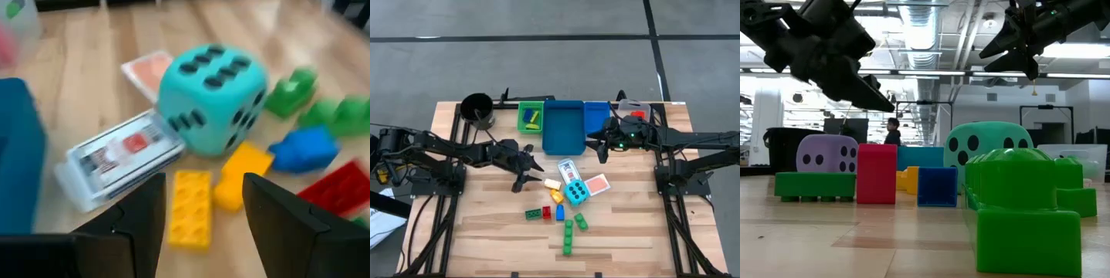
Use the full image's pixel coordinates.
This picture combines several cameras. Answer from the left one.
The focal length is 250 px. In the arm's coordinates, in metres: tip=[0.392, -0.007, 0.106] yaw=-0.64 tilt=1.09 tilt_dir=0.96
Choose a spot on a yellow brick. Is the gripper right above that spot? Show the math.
Yellow brick: at (190, 208)
Going straight down, the gripper lands at: (206, 264)
Gap right in the image ≈ -0.011 m
Gap up in the image ≈ 0.037 m
Image right, in the arm's axes = (cos(yaw), sin(yaw)) = (cos(-0.64), sin(-0.64)) = (0.802, -0.597)
Image up, in the arm's axes = (-sin(yaw), cos(yaw)) = (0.597, 0.802)
Move = gap right × image right + gap up × image up = -0.011 × (0.802, -0.597) + 0.037 × (0.597, 0.802) = (0.013, 0.036) m
Target = tip + move = (0.392, -0.007) + (0.013, 0.036) = (0.405, 0.029) m
Length of the move = √(0.013² + 0.036²) = 0.038 m
Lined up (within 0.02 m)? 0.038 ≥ 0.02, so no
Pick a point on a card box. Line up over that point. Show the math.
Card box: at (126, 155)
Going straight down, the gripper lands at: (206, 264)
Gap right in the image ≈ -0.071 m
Gap up in the image ≈ 0.090 m
Image right, in the arm's axes = (cos(yaw), sin(yaw)) = (cos(-0.64), sin(-0.64)) = (0.802, -0.597)
Image up, in the arm's axes = (-sin(yaw), cos(yaw)) = (0.597, 0.802)
Move = gap right × image right + gap up × image up = -0.071 × (0.802, -0.597) + 0.090 × (0.597, 0.802) = (-0.003, 0.115) m
Target = tip + move = (0.392, -0.007) + (-0.003, 0.115) = (0.389, 0.108) m
Length of the move = √((-0.003)² + 0.115²) = 0.115 m
Already lined up (within 0.02 m)? 0.115 ≥ 0.02, so no
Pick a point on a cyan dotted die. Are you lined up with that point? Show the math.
Cyan dotted die: at (212, 97)
Going straight down, the gripper lands at: (206, 264)
Gap right in the image ≈ 0.010 m
Gap up in the image ≈ 0.101 m
Image right, in the arm's axes = (cos(yaw), sin(yaw)) = (cos(-0.64), sin(-0.64)) = (0.802, -0.597)
Image up, in the arm's axes = (-sin(yaw), cos(yaw)) = (0.597, 0.802)
Move = gap right × image right + gap up × image up = 0.010 × (0.802, -0.597) + 0.101 × (0.597, 0.802) = (0.068, 0.075) m
Target = tip + move = (0.392, -0.007) + (0.068, 0.075) = (0.460, 0.068) m
Length of the move = √(0.068² + 0.075²) = 0.101 m
Lined up (within 0.02 m)? 0.101 ≥ 0.02, so no
